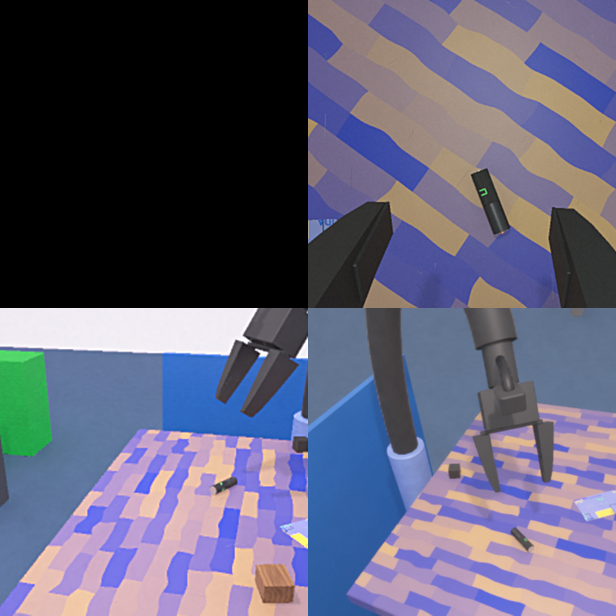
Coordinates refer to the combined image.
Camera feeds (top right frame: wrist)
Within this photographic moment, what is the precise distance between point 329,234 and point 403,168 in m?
0.17

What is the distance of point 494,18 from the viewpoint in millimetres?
295

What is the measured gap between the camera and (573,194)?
27.3cm

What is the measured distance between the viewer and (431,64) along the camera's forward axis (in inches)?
11.71

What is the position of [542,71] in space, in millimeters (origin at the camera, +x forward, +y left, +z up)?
(286, -66, 68)

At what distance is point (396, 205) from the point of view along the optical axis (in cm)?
28.9

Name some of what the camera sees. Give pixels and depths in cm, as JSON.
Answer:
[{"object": "battery", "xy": [490, 201], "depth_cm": 26.6}]

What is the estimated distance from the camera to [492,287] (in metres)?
0.27

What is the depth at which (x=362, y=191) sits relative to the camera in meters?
0.29

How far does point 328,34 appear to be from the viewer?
1.019ft

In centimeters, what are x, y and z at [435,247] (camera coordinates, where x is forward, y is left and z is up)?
(28.2, 2.0, -7.5)

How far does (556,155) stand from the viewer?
27.7cm

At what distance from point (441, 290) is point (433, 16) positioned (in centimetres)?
22.5

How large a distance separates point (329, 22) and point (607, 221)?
0.935 ft
